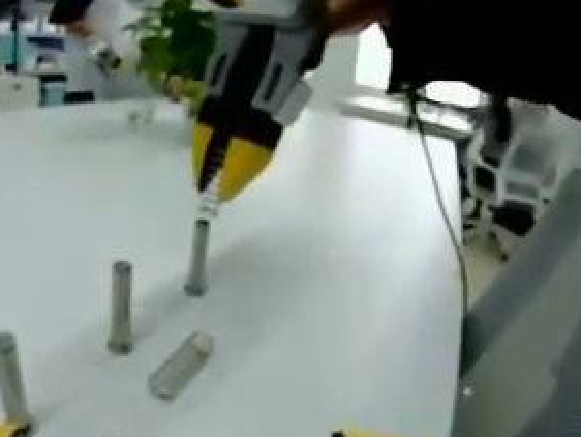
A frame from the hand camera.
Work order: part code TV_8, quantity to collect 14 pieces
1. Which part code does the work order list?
The work order lists part code TV_8.
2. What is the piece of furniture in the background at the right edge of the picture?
It looks like a white office chair.
3. Relative to the camera, is the spot at (81, 143) nearer than the pins at (123, 307)? Answer yes or no.
no
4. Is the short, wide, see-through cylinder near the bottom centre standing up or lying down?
Lying down
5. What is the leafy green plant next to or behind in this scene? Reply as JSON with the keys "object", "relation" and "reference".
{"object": "green plant", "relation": "behind", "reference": "yellow, black and grey tool"}
